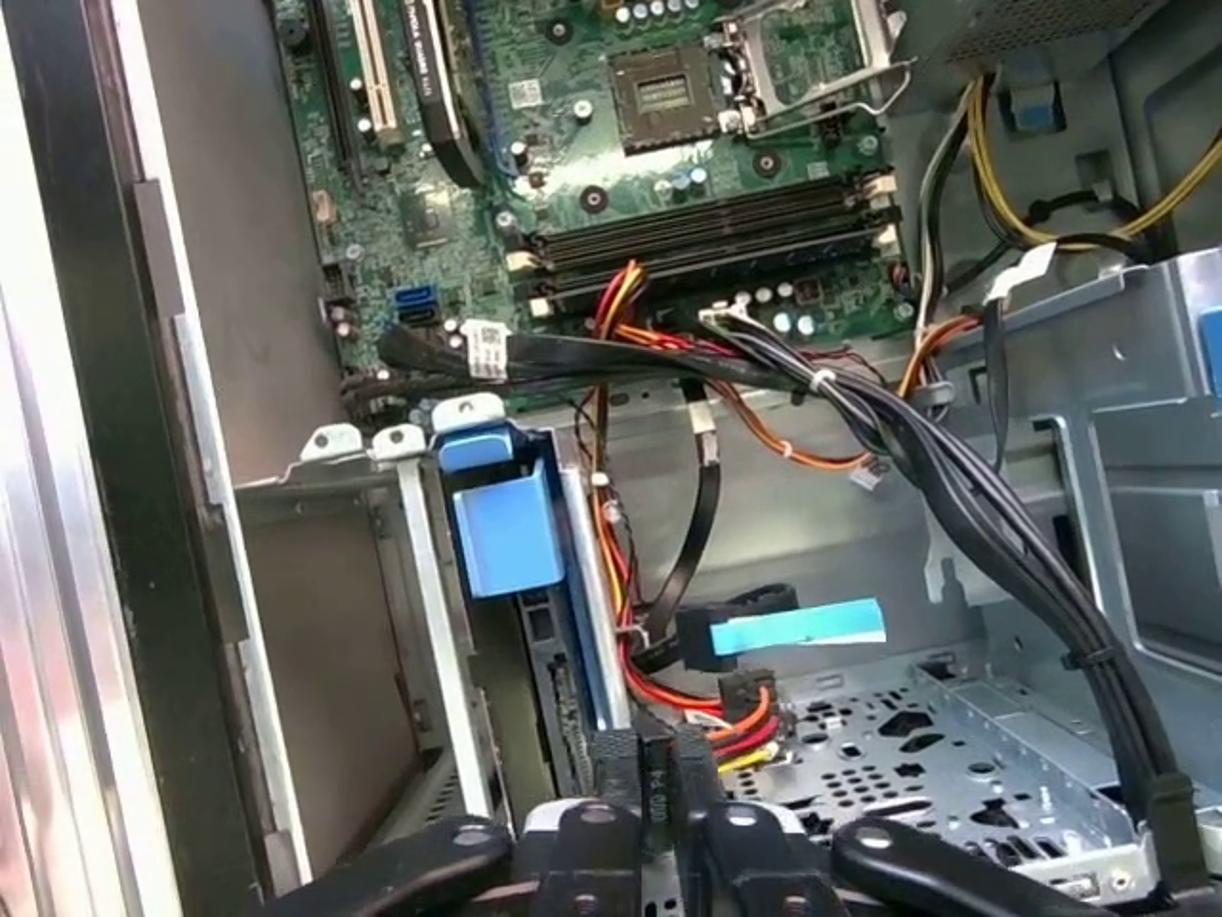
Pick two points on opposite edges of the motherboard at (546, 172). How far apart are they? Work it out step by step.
Real size ≈ 24.7 cm
Edges: (307, 187), (886, 152)
Apparent size = √((886 - 307)² + (187 - 152)²) = 580 px
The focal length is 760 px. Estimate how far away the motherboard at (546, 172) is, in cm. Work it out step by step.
Distance from the camera = focal length × real size / apparent size = 760 × 24.7 / 580 = 32.4 cm
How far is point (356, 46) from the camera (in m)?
0.321
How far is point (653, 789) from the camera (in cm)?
14.7
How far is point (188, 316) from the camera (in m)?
0.173
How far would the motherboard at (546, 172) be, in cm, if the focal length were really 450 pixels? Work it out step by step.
Distance from the camera = focal length × real size / apparent size = 450 × 24.7 / 580 = 19.2 cm
